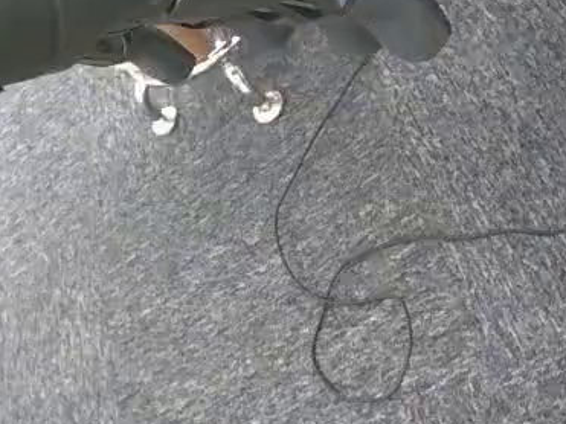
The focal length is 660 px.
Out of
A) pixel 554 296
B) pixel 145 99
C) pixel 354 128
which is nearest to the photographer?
pixel 554 296

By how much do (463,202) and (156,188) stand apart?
47.3cm

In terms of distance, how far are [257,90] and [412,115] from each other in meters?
0.248

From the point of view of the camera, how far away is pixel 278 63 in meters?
0.919

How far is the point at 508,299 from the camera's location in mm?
619

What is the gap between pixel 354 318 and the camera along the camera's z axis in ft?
2.320

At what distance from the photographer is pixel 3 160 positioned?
125.3 cm

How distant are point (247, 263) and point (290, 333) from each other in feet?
0.389

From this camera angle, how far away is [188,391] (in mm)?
806

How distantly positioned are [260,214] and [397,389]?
11.67 inches

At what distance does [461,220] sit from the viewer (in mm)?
679

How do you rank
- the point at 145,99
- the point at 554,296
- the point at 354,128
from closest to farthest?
the point at 554,296, the point at 354,128, the point at 145,99

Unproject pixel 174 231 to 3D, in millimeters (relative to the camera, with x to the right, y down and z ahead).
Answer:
(-152, 27, 919)

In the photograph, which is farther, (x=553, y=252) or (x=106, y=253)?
(x=106, y=253)

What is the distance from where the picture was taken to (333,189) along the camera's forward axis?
788mm

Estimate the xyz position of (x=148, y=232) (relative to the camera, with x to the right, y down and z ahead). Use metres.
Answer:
(-0.195, 0.031, 0.950)

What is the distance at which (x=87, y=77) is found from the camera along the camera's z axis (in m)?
1.184

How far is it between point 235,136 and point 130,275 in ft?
0.824

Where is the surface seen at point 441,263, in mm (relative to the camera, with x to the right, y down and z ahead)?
(163, 53, 674)

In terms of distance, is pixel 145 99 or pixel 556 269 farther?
pixel 145 99

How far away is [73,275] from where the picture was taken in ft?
3.333

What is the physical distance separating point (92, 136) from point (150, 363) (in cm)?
44.1

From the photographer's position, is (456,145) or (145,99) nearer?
(456,145)
